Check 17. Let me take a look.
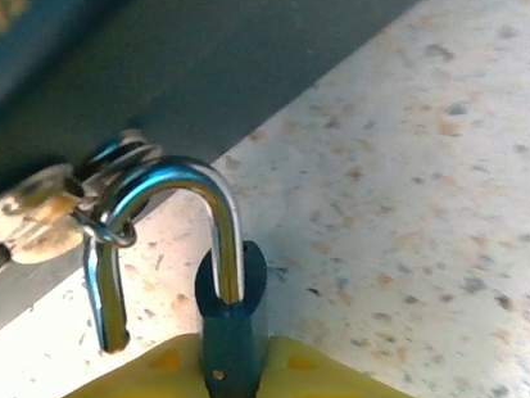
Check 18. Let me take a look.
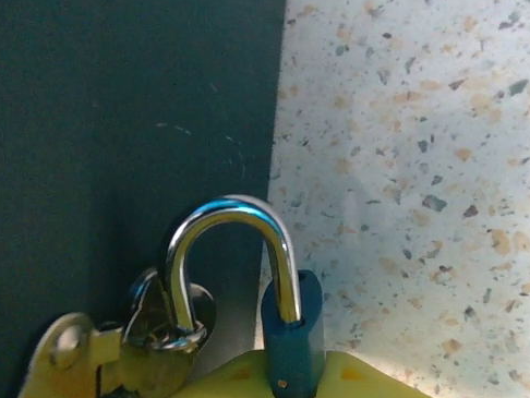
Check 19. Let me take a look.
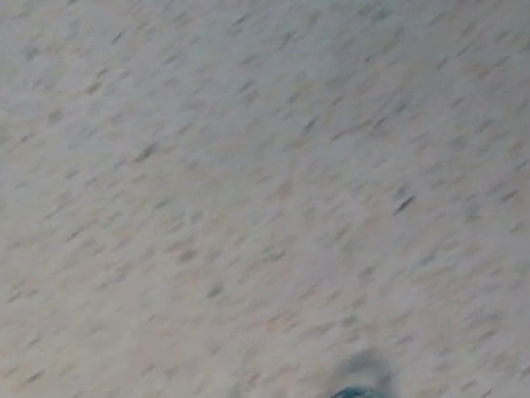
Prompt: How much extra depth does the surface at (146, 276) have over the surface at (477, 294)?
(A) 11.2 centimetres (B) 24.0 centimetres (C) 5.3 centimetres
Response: (C) 5.3 centimetres

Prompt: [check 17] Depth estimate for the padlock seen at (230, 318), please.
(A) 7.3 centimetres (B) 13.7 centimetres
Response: (A) 7.3 centimetres

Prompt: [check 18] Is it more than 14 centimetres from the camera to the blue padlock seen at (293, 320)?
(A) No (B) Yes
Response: (A) No

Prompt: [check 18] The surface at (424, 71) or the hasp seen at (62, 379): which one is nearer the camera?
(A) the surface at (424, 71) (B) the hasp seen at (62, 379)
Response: (B) the hasp seen at (62, 379)

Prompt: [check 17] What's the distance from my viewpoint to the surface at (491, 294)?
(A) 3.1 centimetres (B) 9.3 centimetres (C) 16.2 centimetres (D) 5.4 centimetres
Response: (B) 9.3 centimetres

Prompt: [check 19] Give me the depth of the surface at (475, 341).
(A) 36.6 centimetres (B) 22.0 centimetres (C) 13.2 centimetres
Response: (B) 22.0 centimetres

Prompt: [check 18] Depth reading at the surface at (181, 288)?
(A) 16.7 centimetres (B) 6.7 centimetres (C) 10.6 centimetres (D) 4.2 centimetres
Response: (B) 6.7 centimetres

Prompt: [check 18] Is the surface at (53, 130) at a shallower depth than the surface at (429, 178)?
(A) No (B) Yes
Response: (B) Yes

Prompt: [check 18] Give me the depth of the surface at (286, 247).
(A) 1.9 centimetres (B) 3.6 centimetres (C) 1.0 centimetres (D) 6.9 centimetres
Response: (D) 6.9 centimetres

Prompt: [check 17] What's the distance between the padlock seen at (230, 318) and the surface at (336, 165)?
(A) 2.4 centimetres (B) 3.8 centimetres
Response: (B) 3.8 centimetres

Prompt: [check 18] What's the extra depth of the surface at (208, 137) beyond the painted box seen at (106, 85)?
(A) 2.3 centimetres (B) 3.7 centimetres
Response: (A) 2.3 centimetres

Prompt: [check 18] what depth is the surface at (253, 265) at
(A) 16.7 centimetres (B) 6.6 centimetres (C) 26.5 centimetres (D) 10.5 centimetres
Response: (D) 10.5 centimetres

